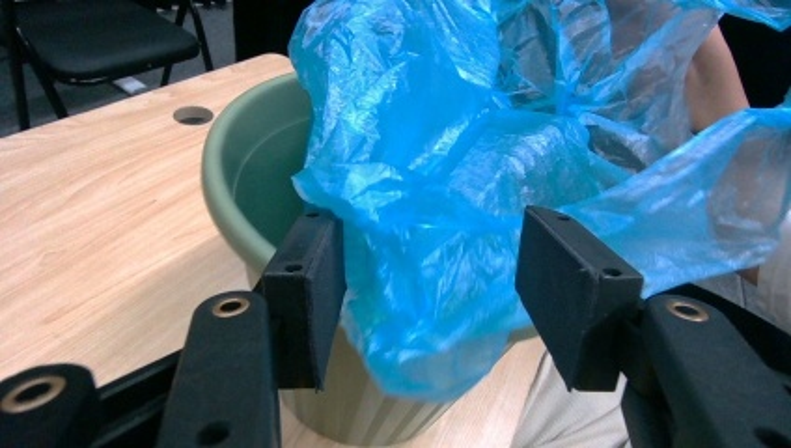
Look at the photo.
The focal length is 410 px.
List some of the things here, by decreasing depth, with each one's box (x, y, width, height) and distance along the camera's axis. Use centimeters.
- black chair: [0, 0, 213, 131]; 92.9 cm
- green trash bin: [201, 75, 249, 371]; 23.4 cm

